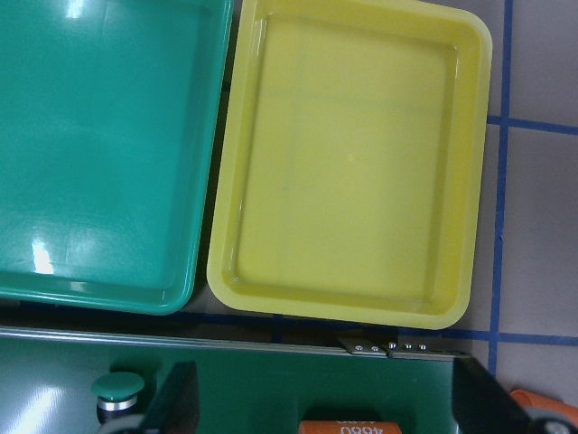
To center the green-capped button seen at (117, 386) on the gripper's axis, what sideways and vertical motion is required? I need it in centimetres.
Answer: Left: 15cm, then down: 10cm.
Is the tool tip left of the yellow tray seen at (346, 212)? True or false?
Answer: True.
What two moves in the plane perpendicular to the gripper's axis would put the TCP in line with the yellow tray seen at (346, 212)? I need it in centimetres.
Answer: Right: 5cm, then up: 3cm.
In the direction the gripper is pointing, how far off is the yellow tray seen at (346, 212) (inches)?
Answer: Around 11in.
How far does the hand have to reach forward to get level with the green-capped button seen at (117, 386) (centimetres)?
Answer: Around 17cm.
